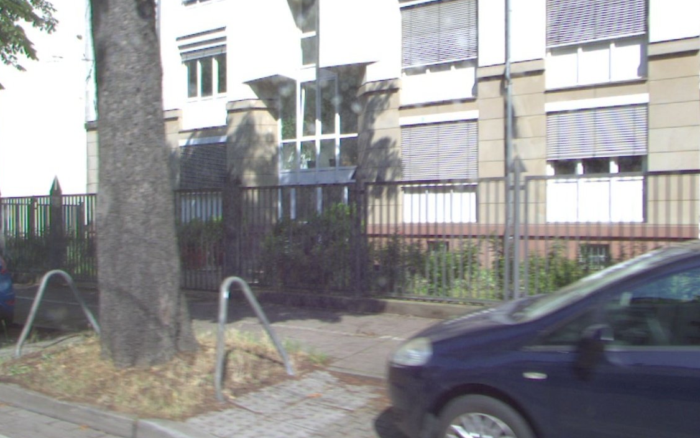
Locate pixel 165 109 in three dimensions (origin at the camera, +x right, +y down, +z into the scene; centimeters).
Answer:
(-183, -105, 612)

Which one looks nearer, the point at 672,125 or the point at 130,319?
the point at 130,319

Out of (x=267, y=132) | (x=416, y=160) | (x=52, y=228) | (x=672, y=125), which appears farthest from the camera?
(x=267, y=132)

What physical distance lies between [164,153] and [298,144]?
40.7 ft

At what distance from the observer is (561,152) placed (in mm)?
13645

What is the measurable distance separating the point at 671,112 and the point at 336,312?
824cm

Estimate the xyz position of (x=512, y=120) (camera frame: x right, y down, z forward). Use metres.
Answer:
(3.81, -2.22, 14.22)

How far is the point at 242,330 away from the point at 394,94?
9.32 m

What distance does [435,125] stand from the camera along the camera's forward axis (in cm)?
1538

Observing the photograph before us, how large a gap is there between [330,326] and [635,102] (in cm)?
857

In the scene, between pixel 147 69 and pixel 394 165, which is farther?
pixel 394 165

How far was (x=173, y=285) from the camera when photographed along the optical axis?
591 centimetres

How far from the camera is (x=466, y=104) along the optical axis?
14.8m

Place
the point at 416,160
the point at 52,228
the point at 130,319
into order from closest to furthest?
the point at 130,319 → the point at 52,228 → the point at 416,160

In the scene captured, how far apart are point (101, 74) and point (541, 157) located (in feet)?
34.3

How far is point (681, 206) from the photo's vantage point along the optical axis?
12312 millimetres

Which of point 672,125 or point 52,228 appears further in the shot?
point 52,228

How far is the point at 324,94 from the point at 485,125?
21.6 feet

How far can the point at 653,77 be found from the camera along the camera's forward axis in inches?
497

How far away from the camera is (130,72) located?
5769 millimetres

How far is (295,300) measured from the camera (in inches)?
399

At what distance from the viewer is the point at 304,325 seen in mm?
8526

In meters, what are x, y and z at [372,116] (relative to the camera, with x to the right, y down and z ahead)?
(0.59, -2.62, 16.30)
